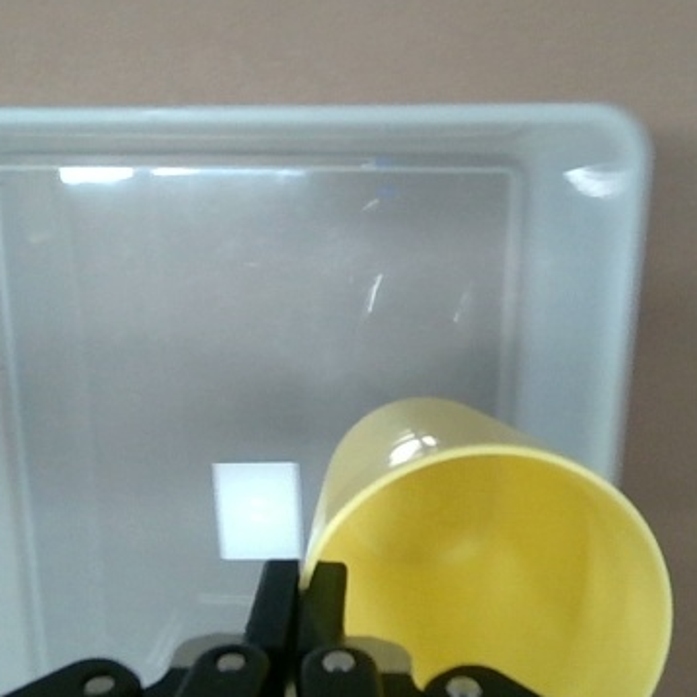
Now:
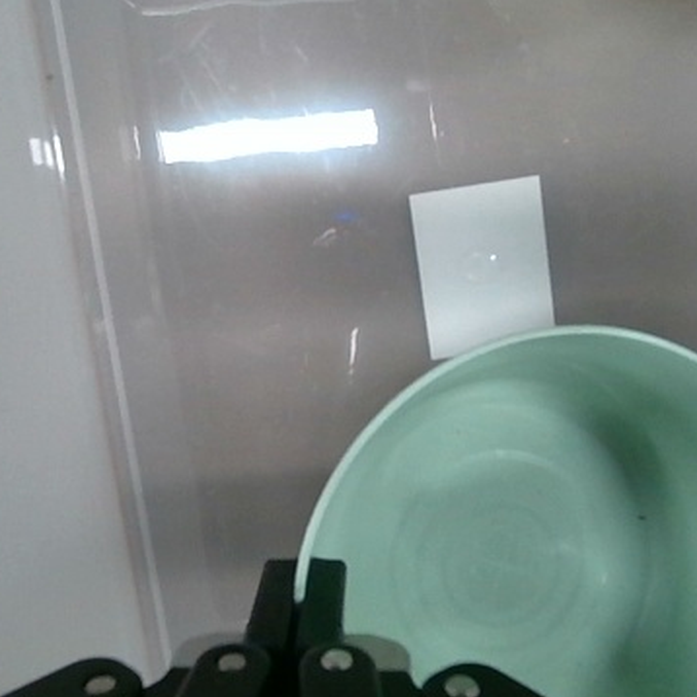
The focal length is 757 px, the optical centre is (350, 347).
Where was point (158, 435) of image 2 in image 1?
[52, 581]
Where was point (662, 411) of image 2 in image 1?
hidden
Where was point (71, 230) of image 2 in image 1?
[7, 459]
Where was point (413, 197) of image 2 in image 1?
[215, 465]
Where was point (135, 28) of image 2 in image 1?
[54, 347]
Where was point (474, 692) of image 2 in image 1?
on the gripper
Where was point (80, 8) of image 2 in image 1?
[22, 333]
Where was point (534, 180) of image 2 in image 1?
[292, 464]
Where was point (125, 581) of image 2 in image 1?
[25, 665]
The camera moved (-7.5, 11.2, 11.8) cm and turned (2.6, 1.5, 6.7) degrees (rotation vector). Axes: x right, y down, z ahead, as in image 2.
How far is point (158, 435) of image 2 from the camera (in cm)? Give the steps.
Match in image 1: (52, 581)
Lens distortion: small
Without the rotation = (52, 581) rotated by (-2.6, -1.5, -6.7) degrees = (56, 657)
Shift in y = 657 − 435 = 222 px
Pixels from centre = 657 − 347 = 310 px
Depth = (focal length × move down − pixels from centre × move ahead) ÷ shift = (757 × 11.2 − 310 × 11.8) ÷ 222 = (8478.4 − 3658) ÷ 222 = 4820.4 ÷ 222 = 21.7 cm
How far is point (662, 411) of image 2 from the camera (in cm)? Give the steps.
Match in image 1: hidden, so can't triangulate
Depth ≈ 17.9 cm
